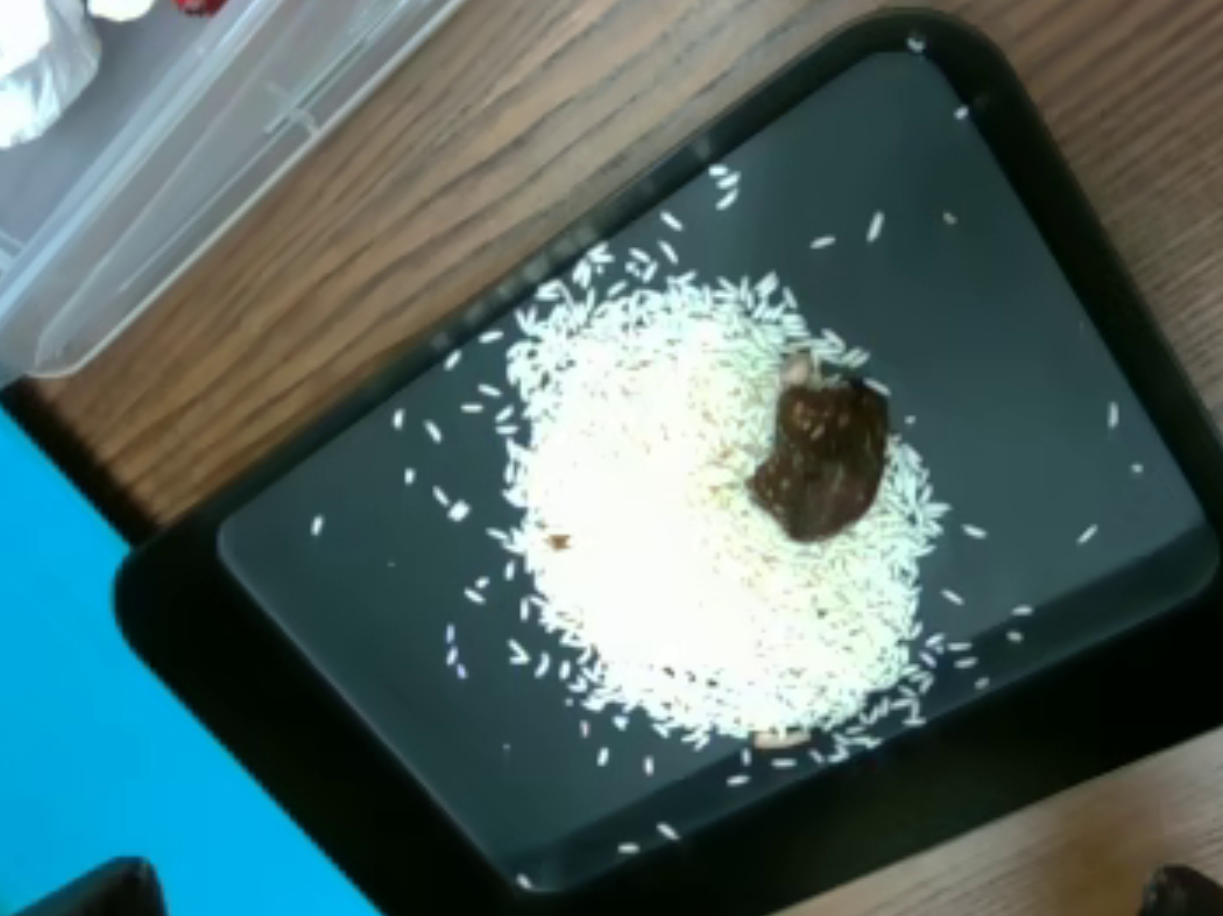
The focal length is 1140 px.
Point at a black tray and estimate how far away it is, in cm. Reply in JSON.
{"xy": [1036, 270], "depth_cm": 27.5}
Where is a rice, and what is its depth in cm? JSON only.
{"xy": [655, 550], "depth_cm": 32.3}
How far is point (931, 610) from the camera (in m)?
0.317
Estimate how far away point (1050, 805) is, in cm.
34.4
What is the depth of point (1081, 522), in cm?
30.0
